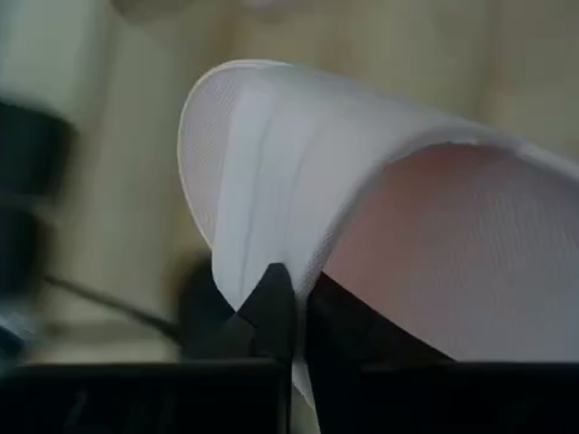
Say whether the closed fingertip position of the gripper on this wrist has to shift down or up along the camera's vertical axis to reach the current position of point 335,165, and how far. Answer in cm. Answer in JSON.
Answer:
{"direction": "up", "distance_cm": 3.3}

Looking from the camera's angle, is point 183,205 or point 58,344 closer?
point 183,205

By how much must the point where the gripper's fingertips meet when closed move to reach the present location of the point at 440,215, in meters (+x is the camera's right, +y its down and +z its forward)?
(0.050, -0.021, 0.028)

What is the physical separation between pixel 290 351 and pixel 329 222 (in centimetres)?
3.3

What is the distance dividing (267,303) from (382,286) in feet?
0.23

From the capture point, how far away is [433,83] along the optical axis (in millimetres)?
315

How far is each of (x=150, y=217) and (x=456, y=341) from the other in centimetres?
37.1

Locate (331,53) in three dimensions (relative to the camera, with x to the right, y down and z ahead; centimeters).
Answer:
(3.7, -15.0, 36.2)

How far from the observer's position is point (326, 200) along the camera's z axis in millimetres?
95

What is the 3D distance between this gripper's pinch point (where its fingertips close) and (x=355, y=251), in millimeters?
40

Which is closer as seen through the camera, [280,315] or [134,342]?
[280,315]

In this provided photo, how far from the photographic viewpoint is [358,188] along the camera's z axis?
0.287 ft

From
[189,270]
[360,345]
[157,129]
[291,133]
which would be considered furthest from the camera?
[157,129]

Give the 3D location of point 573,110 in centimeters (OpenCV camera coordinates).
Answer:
(18.6, -7.0, 27.0)

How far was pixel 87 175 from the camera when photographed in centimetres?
50.6

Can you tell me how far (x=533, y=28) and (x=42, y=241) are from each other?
39.1cm

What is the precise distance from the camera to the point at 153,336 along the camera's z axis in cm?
40.3

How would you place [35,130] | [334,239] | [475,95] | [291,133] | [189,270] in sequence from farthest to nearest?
[189,270] > [475,95] > [35,130] > [291,133] > [334,239]

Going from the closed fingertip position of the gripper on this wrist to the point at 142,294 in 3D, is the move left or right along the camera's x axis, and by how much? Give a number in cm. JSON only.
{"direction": "left", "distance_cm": 16.5}

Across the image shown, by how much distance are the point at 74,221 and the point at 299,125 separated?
0.48 metres

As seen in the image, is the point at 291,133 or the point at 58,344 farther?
the point at 58,344

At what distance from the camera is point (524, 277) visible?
133 millimetres

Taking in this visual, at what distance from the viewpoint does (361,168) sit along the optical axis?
90 millimetres

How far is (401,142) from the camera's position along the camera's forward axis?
0.09m

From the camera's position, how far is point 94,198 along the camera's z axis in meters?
0.49

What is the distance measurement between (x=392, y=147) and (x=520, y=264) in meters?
0.07

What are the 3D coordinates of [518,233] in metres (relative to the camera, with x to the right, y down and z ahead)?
(0.074, 0.005, 0.132)
